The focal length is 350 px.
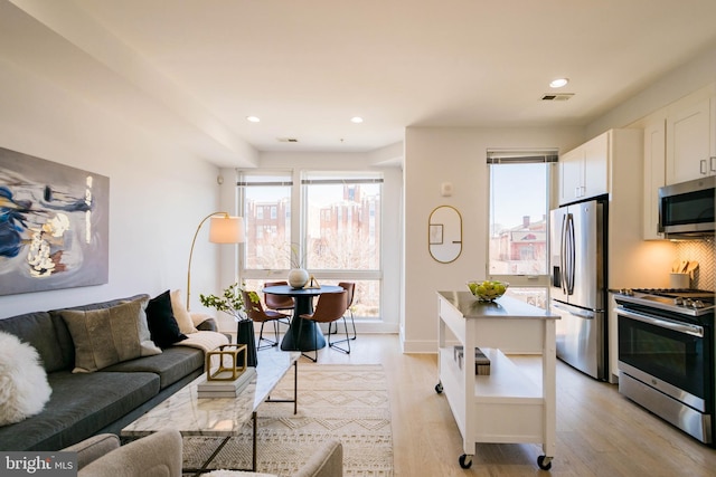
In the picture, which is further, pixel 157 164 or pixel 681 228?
pixel 157 164

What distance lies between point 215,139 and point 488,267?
357 cm

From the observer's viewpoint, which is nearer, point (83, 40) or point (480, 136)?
point (83, 40)

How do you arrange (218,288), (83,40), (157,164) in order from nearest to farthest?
(83,40) → (157,164) → (218,288)

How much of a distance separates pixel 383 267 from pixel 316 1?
3.81 meters

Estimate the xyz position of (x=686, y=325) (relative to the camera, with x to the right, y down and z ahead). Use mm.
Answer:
(2273, 604, 2432)

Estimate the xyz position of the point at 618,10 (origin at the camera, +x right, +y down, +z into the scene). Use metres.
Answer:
(1.61, -1.41, 2.17)

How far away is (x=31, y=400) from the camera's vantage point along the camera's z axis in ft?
5.54

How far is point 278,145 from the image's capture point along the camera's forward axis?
512cm

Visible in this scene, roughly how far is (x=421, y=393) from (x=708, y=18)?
3.37 meters

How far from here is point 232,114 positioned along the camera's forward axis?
388 centimetres

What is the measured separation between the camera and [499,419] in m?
2.08

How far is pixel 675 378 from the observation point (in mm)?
2502

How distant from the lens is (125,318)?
254 centimetres

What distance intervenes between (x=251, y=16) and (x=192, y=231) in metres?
3.05

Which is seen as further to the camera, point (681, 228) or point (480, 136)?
point (480, 136)

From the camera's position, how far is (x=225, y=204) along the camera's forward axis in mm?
5383

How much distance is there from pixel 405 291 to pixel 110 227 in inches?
122

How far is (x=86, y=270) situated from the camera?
2809mm

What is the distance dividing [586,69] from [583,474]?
9.72 feet

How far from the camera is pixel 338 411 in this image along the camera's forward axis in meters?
2.73

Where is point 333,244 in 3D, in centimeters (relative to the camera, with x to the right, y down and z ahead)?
(-37, 9, 543)

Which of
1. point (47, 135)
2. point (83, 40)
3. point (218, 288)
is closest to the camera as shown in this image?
point (83, 40)
